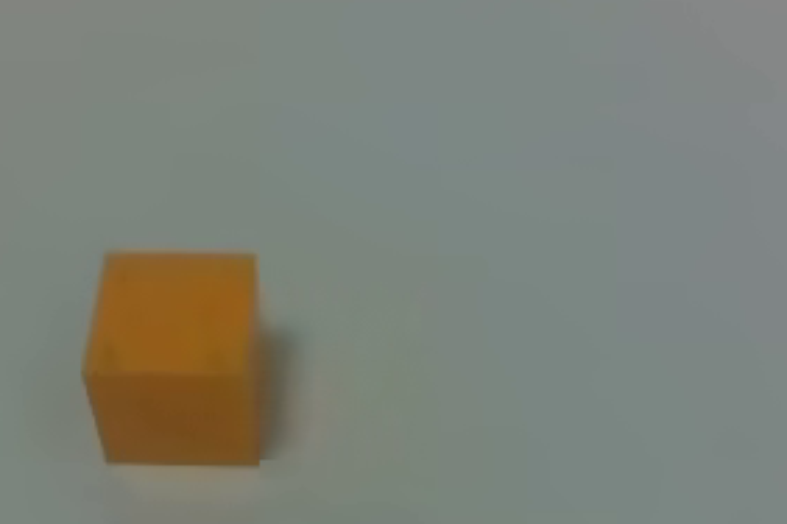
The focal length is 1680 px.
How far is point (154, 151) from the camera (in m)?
0.517
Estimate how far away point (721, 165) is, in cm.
49.4
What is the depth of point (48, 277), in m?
0.487
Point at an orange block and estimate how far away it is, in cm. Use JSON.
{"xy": [177, 360], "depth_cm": 40.9}
